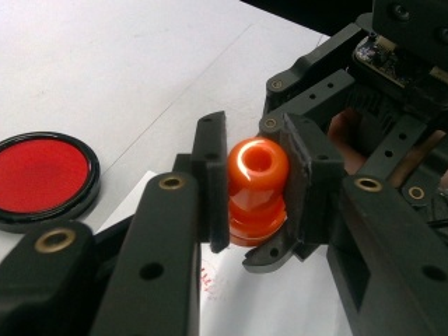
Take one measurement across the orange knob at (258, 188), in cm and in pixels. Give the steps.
Real size ≈ 3.8 cm
Edge pixels: (258, 137), (258, 244)
Size in pixels = 244 - 137 = 107 px
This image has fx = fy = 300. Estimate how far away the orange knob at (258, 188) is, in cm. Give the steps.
Distance = focal length × real size / size in pixels = 300 × 3.8 / 107 = 10.7 cm
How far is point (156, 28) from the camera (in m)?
0.348
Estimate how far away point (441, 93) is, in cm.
11.6
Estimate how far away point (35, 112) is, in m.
0.223
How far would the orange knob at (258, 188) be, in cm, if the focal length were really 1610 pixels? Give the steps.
Distance = focal length × real size / size in pixels = 1610 × 3.8 / 107 = 57.2 cm
